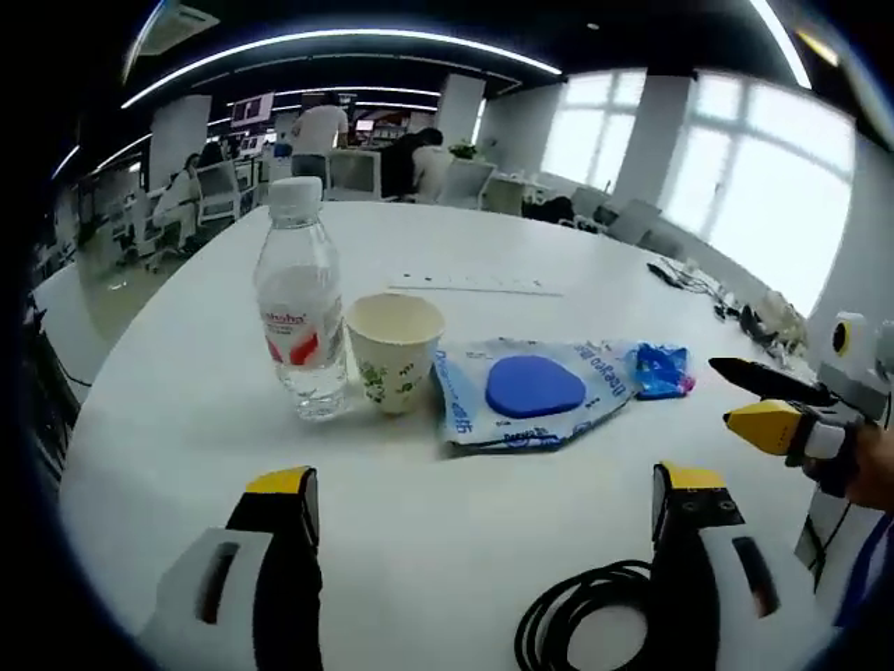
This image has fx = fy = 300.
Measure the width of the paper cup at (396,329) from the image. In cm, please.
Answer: 6.2 cm
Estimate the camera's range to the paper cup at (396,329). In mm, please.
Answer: 226 mm
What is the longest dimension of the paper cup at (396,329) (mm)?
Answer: 86 mm
